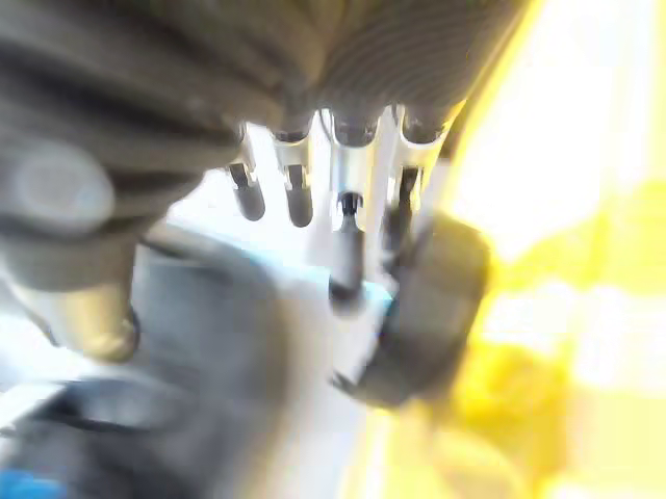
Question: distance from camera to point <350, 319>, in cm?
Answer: 21.0 centimetres

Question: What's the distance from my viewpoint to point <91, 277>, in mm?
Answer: 72 millimetres

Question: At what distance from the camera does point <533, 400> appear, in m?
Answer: 0.176 metres

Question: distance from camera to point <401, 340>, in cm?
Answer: 20.7 centimetres

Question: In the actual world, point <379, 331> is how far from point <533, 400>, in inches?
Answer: 3.6 inches

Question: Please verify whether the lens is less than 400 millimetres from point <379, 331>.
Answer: Yes

